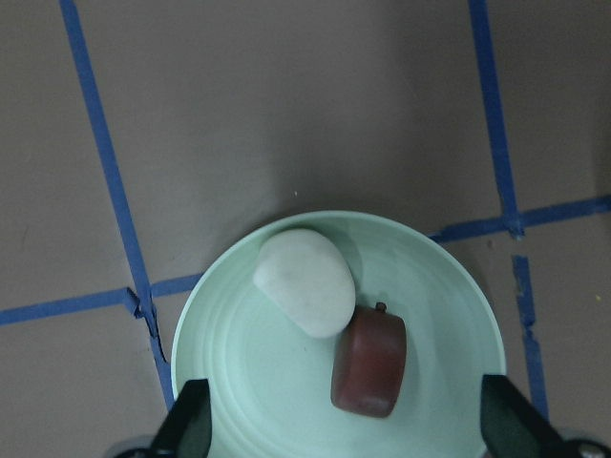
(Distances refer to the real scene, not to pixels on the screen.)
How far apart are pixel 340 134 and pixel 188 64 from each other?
0.326 feet

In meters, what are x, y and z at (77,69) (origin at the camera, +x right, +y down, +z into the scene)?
(-0.142, -0.096, 0.268)

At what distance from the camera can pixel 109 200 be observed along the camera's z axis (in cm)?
28.4

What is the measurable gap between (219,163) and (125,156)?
59mm

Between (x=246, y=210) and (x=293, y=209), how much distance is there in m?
0.030

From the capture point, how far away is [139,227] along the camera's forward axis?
0.939ft

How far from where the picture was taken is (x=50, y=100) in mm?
273

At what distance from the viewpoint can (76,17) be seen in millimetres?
263

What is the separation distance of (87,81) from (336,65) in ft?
0.494

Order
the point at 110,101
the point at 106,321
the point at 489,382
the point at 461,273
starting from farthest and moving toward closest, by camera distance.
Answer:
the point at 106,321 > the point at 110,101 > the point at 461,273 > the point at 489,382

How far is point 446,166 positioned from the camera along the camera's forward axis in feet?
0.886

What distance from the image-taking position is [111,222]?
0.286 meters

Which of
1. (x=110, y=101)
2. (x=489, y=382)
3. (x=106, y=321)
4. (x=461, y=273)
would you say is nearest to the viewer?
(x=489, y=382)

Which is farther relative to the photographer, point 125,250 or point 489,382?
point 125,250

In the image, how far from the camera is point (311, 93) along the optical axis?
0.870ft

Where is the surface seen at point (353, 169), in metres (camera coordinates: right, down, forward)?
(0.025, -0.036, 0.273)

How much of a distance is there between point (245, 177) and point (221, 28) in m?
0.088

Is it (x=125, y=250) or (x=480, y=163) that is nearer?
(x=480, y=163)

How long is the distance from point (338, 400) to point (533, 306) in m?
0.138

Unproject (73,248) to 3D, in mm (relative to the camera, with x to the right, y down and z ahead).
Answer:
(-157, 13, 290)

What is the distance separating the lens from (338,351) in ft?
0.870

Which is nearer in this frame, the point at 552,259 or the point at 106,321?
the point at 552,259

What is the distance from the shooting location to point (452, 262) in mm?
249
